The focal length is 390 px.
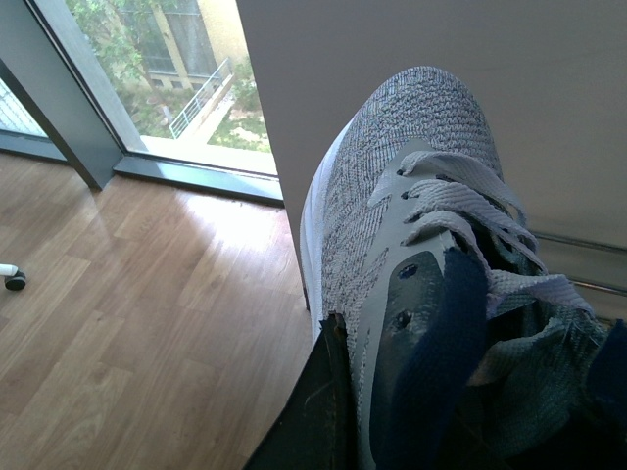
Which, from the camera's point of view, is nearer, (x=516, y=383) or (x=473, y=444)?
(x=473, y=444)

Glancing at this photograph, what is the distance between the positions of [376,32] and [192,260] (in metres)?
0.941

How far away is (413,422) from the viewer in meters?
0.062

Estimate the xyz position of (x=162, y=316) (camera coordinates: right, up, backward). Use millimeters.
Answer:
(-416, -211, -1074)

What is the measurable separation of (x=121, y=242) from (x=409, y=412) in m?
1.363

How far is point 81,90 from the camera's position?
4.364ft

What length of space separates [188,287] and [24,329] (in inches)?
18.67

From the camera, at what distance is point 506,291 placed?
0.082 metres

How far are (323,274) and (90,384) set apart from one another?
1085mm

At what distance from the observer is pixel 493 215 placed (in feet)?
0.328

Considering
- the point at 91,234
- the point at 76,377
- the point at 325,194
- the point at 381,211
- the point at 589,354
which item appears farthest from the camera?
the point at 91,234

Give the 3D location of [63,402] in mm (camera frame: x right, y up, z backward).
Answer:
(-617, -402, -955)

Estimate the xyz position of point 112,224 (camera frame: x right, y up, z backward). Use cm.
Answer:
(-68.3, 5.3, -132.1)

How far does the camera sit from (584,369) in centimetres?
8.6

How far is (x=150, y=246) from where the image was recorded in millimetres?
1240

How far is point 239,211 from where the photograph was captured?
129.2 cm

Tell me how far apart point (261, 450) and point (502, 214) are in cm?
8.2

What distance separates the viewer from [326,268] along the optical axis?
0.392 ft

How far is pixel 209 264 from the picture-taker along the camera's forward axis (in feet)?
3.825

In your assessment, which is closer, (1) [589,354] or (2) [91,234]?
(1) [589,354]

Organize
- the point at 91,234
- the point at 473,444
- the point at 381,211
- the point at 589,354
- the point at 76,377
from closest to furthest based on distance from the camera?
the point at 473,444
the point at 589,354
the point at 381,211
the point at 76,377
the point at 91,234

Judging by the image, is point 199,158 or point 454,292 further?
point 199,158

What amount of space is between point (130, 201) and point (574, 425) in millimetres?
1493
